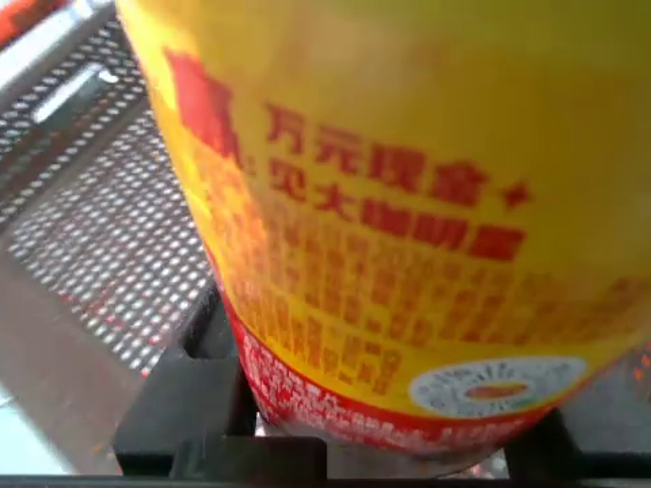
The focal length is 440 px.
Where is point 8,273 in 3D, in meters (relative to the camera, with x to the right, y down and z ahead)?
(-0.258, 0.024, 0.359)

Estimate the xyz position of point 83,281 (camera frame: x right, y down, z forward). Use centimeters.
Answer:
(-20.3, 3.1, 37.0)

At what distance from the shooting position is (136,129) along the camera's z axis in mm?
426

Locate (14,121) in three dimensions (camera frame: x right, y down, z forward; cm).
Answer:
(-26.9, -10.6, 38.2)

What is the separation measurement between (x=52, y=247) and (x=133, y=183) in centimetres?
9.0

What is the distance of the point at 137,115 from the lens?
0.427 m

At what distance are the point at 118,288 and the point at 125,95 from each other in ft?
0.610

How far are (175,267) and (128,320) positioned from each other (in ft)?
0.181

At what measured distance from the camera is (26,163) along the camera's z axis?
39.0 cm

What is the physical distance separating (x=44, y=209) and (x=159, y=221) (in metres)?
0.110

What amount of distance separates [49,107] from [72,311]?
0.184 m

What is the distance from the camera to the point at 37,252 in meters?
0.383

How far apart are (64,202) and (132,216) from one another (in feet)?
0.222

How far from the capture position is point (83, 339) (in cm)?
33.9

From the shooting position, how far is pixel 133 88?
1.381 ft

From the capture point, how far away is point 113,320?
353 millimetres

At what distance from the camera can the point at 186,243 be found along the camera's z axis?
0.375m

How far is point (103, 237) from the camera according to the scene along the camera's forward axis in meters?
0.387
